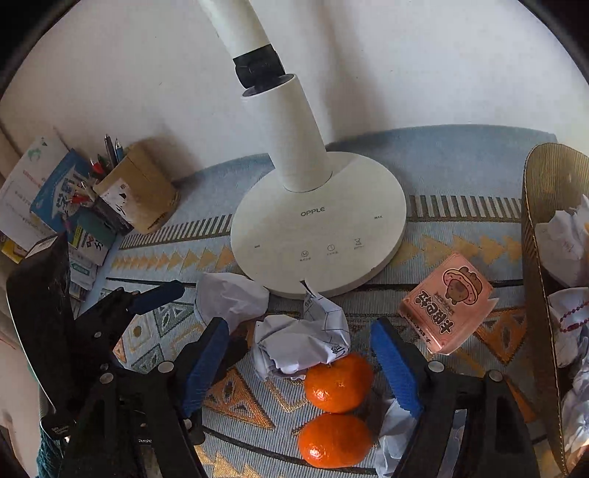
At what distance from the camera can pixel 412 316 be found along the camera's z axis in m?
0.122

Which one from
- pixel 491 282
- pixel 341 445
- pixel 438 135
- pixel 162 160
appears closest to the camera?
pixel 341 445

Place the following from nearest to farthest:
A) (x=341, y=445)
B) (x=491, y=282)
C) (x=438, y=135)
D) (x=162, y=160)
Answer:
1. (x=341, y=445)
2. (x=491, y=282)
3. (x=438, y=135)
4. (x=162, y=160)

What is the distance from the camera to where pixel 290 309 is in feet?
0.548

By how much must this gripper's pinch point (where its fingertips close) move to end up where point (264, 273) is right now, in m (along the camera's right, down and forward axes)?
(-0.026, -0.026, 0.042)

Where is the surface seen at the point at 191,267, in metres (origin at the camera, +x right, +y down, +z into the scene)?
(-0.113, 0.008, 0.227)

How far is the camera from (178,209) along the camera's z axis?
0.299 meters

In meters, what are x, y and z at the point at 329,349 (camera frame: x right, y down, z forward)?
(0.016, 0.043, 0.104)

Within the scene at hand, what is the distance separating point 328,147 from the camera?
234 mm

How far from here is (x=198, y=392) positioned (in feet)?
0.223

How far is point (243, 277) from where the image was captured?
0.165 m

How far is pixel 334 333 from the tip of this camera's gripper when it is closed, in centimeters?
2.8

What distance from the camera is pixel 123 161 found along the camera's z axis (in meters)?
0.206

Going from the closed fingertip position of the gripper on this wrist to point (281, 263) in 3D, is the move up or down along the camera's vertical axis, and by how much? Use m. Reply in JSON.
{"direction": "up", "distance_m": 0.034}

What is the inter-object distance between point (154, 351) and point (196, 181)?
0.247m

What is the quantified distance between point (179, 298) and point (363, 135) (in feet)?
0.850

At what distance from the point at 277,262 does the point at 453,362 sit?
5.76 inches

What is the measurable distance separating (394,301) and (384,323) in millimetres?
47

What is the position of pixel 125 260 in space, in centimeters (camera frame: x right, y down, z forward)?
(-28.3, 0.1, 29.7)

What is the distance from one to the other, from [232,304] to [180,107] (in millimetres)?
244

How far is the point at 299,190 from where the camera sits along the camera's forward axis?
20.0cm

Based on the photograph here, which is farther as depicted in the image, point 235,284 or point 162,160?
point 162,160

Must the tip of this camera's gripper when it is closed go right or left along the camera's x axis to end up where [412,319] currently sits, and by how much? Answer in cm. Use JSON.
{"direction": "right", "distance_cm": 7.0}

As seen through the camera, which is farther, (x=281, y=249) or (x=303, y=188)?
(x=303, y=188)

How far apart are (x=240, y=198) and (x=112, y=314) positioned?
0.615 ft

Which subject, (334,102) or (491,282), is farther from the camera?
(334,102)

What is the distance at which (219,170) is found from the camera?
0.290 m
